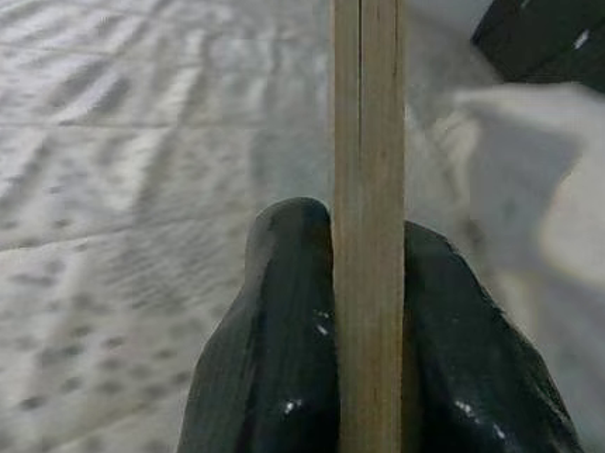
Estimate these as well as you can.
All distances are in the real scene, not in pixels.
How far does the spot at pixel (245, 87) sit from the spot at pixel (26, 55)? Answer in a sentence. The vector from the spot at pixel (26, 55) to the spot at pixel (245, 87) has a length of 20.6 cm.
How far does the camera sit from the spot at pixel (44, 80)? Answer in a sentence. The estimated depth of the spot at pixel (44, 80) from the camera is 41.0 cm.
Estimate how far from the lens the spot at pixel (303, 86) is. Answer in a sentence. Relative to the camera, the spot at pixel (303, 86) sits at a depth of 64.6 cm.
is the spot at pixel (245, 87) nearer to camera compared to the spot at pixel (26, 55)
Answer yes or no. No
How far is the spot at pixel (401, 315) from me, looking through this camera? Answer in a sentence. Along the camera's viewing axis, the spot at pixel (401, 315) is 6.5 cm out.
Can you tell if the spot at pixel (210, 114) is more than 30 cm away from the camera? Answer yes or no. Yes
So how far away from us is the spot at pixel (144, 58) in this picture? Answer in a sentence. The spot at pixel (144, 58) has a depth from the camera of 51.3 cm.
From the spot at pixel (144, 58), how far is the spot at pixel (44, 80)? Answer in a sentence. The actual distance between the spot at pixel (144, 58) and the spot at pixel (44, 80) is close to 12.1 cm.
